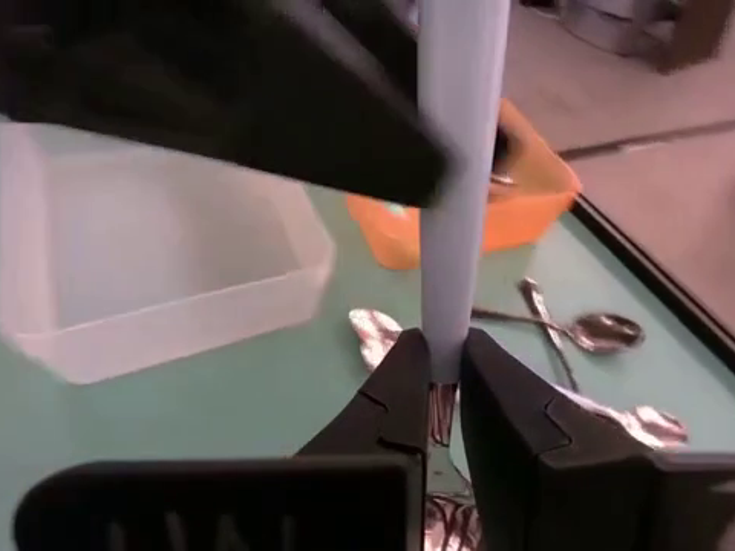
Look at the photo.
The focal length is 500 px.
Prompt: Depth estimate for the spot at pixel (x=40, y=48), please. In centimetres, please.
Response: Roughly 8.5 centimetres from the viewpoint.

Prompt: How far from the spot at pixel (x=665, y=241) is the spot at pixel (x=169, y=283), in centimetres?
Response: The distance is about 191.0 centimetres.

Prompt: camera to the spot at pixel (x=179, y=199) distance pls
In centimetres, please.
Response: Estimated at 43.3 centimetres.

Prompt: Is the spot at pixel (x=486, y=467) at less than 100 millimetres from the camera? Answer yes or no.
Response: yes

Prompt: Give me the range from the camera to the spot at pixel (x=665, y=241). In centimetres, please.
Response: 179.8 centimetres, roughly.

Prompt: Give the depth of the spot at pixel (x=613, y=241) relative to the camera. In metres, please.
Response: Looks like 0.461 metres.

